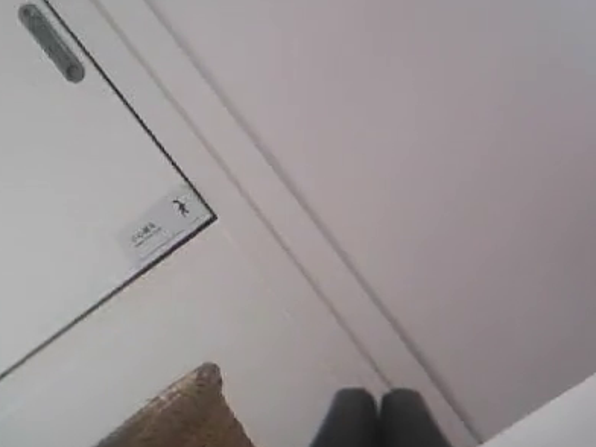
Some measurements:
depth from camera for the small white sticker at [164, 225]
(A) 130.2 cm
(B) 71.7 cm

(A)

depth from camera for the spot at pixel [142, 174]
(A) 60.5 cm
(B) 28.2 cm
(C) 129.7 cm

(C)

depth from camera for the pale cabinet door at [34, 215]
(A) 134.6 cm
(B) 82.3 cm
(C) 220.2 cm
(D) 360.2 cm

(A)

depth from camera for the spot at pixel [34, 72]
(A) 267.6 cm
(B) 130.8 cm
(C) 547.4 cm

(B)

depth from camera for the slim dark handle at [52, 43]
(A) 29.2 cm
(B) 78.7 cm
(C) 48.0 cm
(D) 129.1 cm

(D)

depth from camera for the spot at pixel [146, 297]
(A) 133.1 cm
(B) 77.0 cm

(A)

